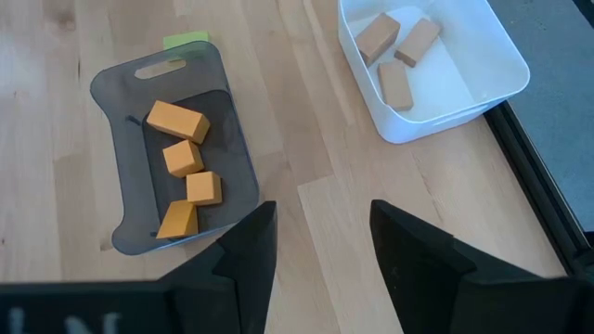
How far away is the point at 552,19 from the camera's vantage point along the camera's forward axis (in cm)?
130.3

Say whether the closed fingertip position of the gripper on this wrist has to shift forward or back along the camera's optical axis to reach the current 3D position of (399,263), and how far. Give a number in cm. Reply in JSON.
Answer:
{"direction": "back", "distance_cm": 2.5}

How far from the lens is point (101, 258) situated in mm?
334

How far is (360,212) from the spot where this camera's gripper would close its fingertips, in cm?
23.8

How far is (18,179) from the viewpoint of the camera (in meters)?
0.369

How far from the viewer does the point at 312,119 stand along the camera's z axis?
371 millimetres

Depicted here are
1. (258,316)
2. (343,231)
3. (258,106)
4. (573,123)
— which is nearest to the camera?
(258,316)

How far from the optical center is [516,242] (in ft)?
1.051

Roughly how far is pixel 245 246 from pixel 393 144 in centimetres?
31.8

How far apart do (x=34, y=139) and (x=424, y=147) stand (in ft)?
1.606

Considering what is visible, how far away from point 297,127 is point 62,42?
36.3 cm

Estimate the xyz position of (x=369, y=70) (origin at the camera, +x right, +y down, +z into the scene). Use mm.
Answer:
(93, -124, 383)

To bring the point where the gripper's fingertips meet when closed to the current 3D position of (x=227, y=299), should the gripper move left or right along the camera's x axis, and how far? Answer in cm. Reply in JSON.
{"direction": "left", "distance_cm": 2.3}

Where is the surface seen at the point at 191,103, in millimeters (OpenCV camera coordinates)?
(-134, -81, 382)

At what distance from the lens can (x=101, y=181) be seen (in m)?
0.361

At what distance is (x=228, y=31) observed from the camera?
0.412 meters

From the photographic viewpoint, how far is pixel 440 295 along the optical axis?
2.55 inches

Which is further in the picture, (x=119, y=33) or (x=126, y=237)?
(x=119, y=33)

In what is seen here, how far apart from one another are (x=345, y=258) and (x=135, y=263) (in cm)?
23.2

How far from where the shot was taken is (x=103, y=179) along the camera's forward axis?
36.2 cm

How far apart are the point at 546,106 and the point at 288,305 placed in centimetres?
138.9

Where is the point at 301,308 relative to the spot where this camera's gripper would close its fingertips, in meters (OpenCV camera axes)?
(-0.007, 0.128, 0.203)

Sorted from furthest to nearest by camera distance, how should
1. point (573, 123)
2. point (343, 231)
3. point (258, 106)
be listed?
point (573, 123) > point (258, 106) > point (343, 231)

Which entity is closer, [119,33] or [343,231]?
[343,231]

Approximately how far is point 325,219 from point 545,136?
1.249 metres

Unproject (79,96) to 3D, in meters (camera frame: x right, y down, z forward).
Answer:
(-0.290, -0.094, 0.397)

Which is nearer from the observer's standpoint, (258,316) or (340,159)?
(258,316)
